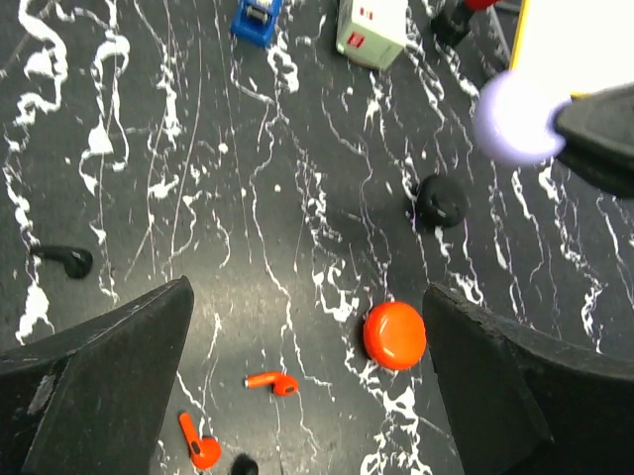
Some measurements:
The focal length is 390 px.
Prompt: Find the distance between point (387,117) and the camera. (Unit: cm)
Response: 35.8

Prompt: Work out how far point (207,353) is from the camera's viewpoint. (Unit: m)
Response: 0.241

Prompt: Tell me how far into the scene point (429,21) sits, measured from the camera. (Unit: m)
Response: 0.425

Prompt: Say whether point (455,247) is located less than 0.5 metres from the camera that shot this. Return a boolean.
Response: True

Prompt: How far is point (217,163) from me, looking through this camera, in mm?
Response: 278

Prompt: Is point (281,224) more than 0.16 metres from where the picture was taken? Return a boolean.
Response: True

